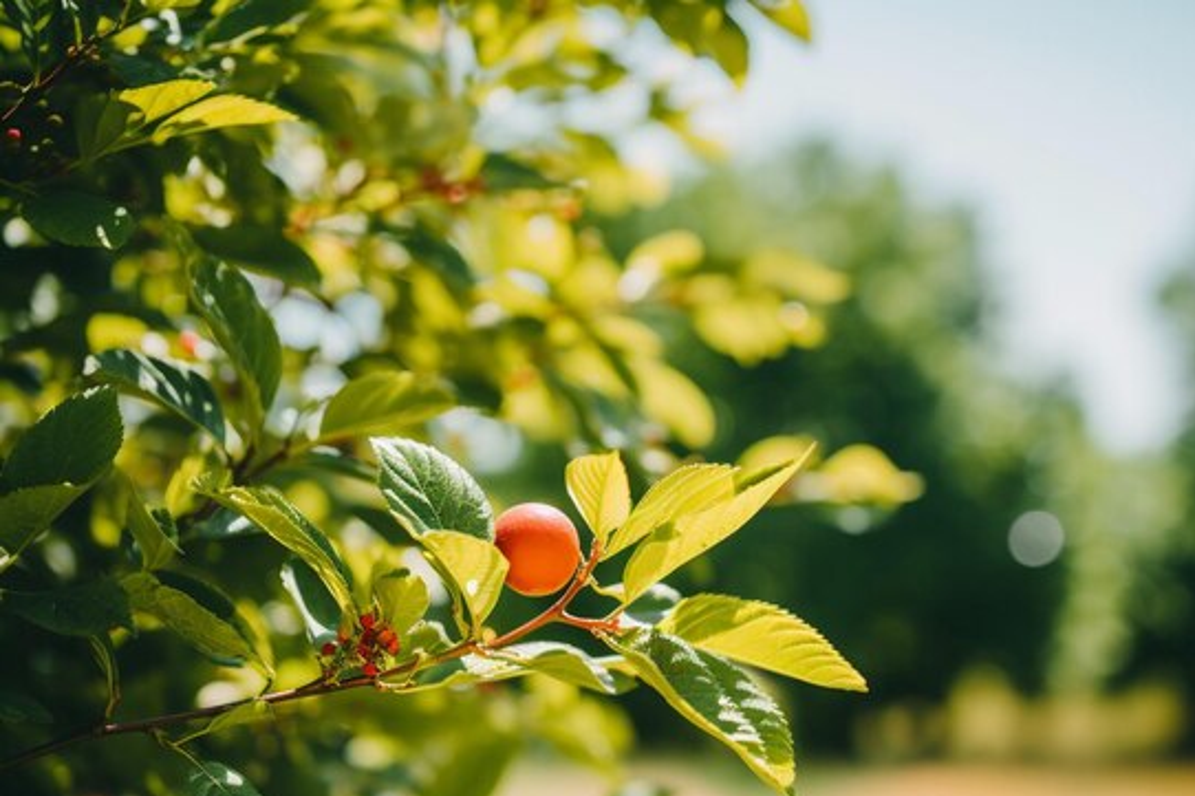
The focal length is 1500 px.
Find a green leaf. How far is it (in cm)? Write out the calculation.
Pixel: (761, 640)
Opposite edges: (673, 609), (865, 682)
Size in pixels = √((865 − 673)² + (682 − 609)²) = 205 px
True size ≈ 5.3 cm
Distance from the camera = focal length × true size ÷ size in pixels = 1500 × 5.3 ÷ 205 = 38.8 cm
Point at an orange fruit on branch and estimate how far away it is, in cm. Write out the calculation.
Pixel: (536, 547)
Opposite edges: (523, 506), (552, 592)
Size in pixels = √((552 − 523)² + (592 − 506)²) = 91 px
True size ≈ 2.4 cm
Distance from the camera = focal length × true size ÷ size in pixels = 1500 × 2.4 ÷ 91 = 39.6 cm
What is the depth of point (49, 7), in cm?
42.4
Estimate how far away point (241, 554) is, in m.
0.539
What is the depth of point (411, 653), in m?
0.397
